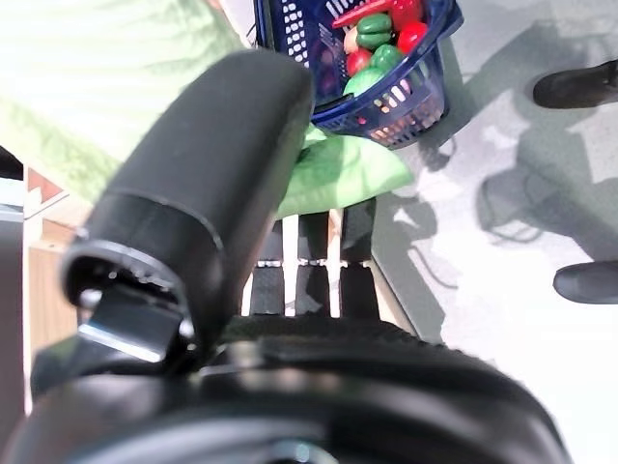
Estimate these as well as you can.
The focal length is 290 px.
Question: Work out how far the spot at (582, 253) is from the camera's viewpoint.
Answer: Approx. 503 mm

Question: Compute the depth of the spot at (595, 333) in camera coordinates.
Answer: Approx. 482 mm

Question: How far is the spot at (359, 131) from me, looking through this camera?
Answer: Approx. 559 mm

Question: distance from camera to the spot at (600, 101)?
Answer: Approx. 493 mm

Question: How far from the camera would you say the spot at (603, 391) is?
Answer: Approx. 468 mm

